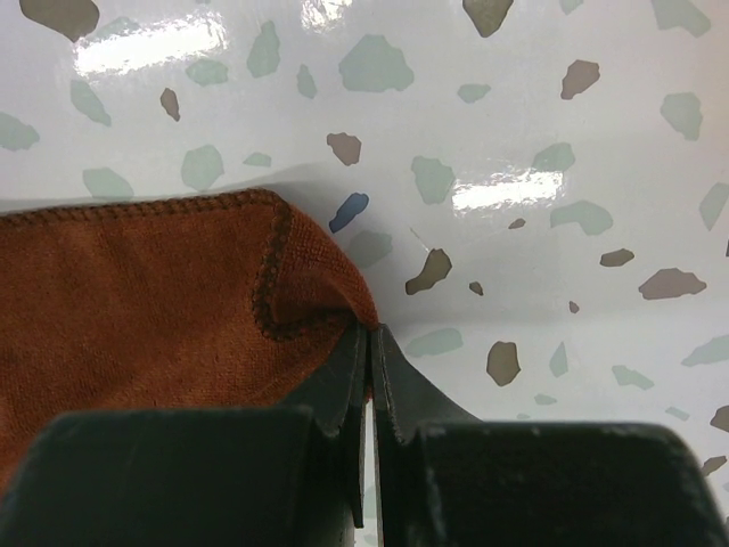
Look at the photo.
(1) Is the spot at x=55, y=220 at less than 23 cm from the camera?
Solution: Yes.
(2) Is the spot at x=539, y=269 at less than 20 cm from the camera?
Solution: Yes.
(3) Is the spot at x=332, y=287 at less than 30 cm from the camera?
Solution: Yes.
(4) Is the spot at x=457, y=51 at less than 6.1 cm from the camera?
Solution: No.
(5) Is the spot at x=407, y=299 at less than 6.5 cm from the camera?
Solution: No.
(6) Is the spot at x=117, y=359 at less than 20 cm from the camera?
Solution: Yes.
